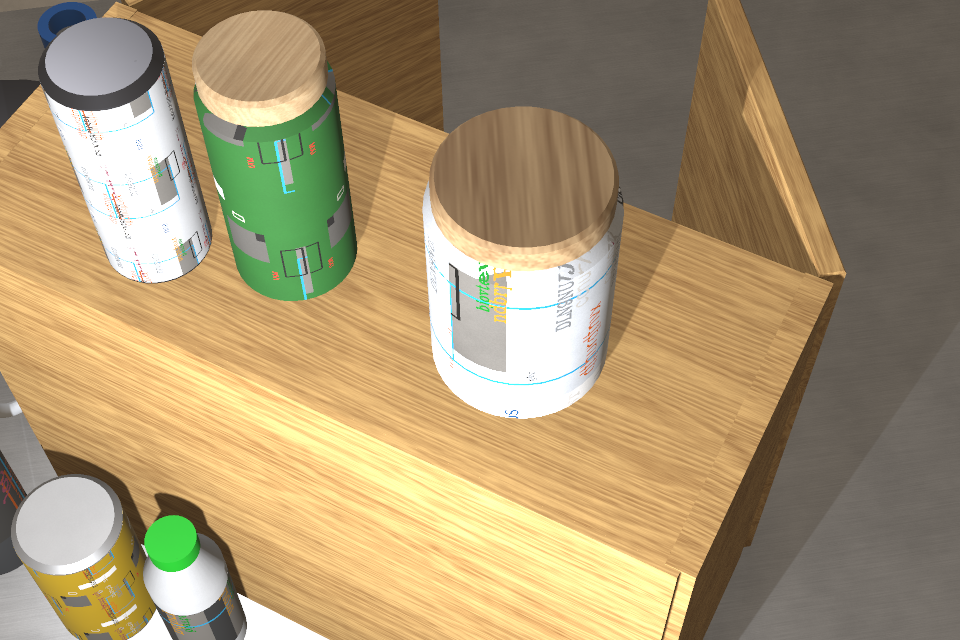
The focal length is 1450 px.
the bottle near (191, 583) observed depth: 0.849 m
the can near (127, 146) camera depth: 0.621 m
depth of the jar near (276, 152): 0.604 m
